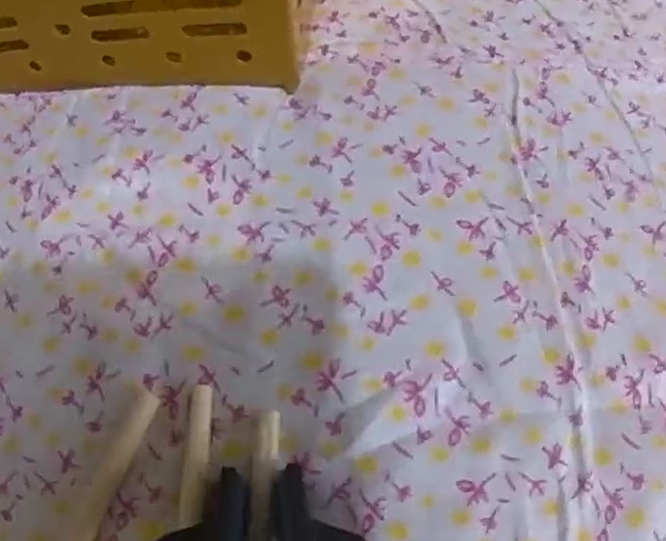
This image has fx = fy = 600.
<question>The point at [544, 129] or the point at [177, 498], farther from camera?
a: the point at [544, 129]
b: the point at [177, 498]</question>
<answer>a</answer>
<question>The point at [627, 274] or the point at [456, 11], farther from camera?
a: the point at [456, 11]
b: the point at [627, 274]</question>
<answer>a</answer>
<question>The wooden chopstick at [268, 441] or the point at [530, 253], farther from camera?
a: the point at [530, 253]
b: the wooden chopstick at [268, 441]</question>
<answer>a</answer>
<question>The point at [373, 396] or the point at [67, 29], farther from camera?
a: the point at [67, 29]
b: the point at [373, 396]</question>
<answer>a</answer>
